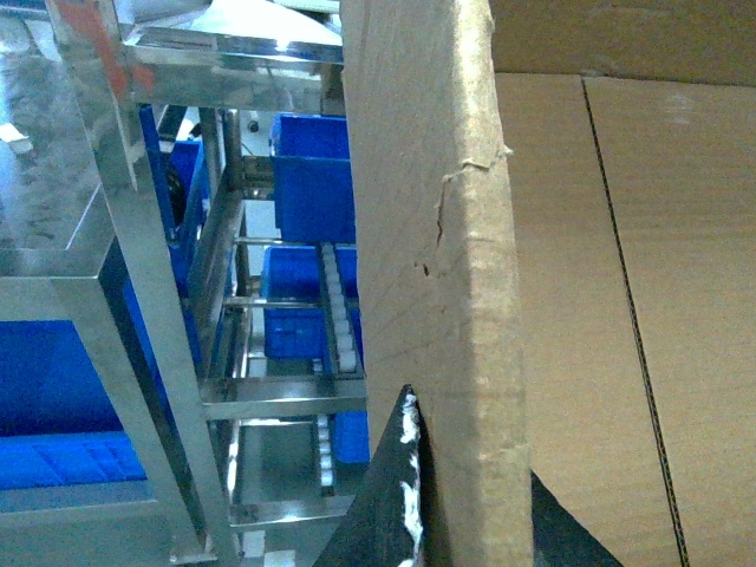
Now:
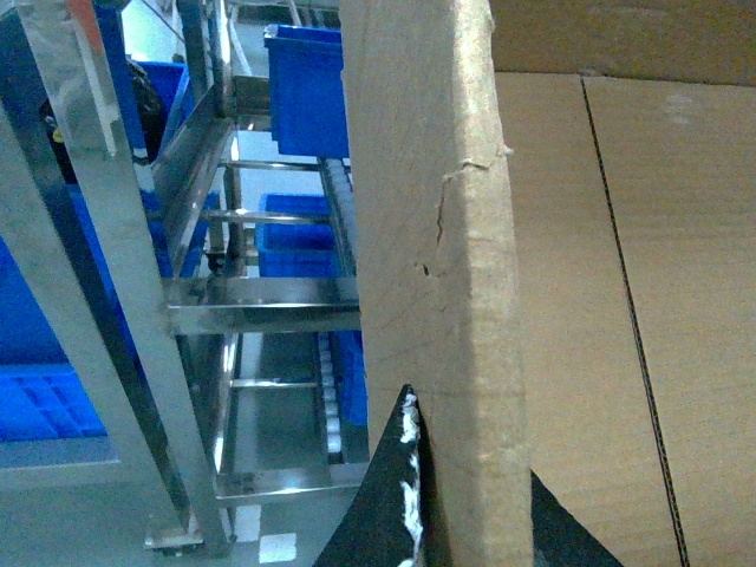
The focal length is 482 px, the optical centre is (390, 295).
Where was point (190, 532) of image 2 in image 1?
[207, 550]
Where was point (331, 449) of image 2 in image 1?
[324, 483]
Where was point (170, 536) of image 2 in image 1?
[190, 554]
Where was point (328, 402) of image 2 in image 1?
[322, 441]
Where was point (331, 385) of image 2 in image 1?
[325, 425]
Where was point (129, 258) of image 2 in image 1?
[177, 377]
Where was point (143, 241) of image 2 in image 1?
[188, 367]
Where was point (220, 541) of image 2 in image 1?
[231, 556]
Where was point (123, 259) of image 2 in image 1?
[173, 378]
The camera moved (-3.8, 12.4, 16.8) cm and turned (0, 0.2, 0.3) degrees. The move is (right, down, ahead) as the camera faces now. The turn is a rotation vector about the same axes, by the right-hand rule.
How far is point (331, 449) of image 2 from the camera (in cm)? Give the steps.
Same point in image 1: (324, 483)
Lens distortion: small
With the camera's turn undone = (324, 483) rotated by (0, -0.2, -0.3) degrees = (323, 483)
Disparity in y = 483 − 449 = 34 px
Pixels from centre = 483 − 295 = 188 px
Depth = (focal length × move down − pixels from centre × move ahead) ÷ disparity = (482 × 12.4 − 188 × 16.8) ÷ 34 = (5976.8 − 3158.4) ÷ 34 = 2818.4 ÷ 34 = 82.9 cm
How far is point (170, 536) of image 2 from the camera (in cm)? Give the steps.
Same point in image 1: (190, 554)
Lens distortion: small
With the camera's turn undone = (190, 554) rotated by (0, -0.2, -0.3) degrees = (189, 555)
Disparity in x = 189 − 170 = 19 px
Pixels from centre = 189 − 390 = -201 px
Depth = (focal length × move right − pixels from centre × move ahead) ÷ disparity = (482 × (-3.8) − (-201) × 16.8) ÷ 19 = (-1831.6 − (-3376.8)) ÷ 19 = 1545.2 ÷ 19 = 81.3 cm
